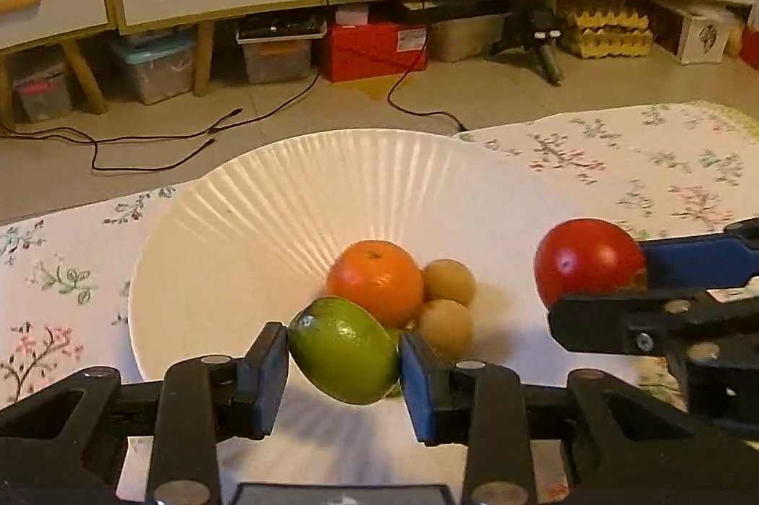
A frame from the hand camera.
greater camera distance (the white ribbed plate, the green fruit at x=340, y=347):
the white ribbed plate
